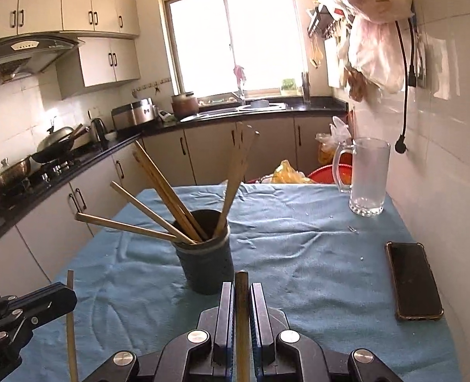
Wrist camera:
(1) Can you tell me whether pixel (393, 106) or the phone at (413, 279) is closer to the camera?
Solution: the phone at (413, 279)
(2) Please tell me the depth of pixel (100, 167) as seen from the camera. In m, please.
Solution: around 1.264m
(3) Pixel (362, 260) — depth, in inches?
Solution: around 13.1in
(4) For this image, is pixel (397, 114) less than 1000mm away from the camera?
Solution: yes
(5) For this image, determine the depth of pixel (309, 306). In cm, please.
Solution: around 27.8cm
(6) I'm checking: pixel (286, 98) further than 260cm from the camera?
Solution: no
